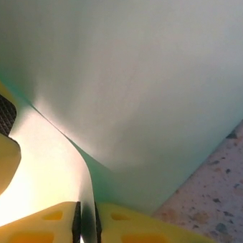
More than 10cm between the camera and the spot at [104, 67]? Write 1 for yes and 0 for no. 0
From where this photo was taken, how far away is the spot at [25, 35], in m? Around 0.086m.
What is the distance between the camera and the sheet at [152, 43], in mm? Somewhere near 76mm.
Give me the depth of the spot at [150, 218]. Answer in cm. Its depth is about 7.8cm.
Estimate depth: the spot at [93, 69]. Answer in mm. It's about 83mm away.
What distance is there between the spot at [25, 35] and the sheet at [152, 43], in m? It's about 0.041m.
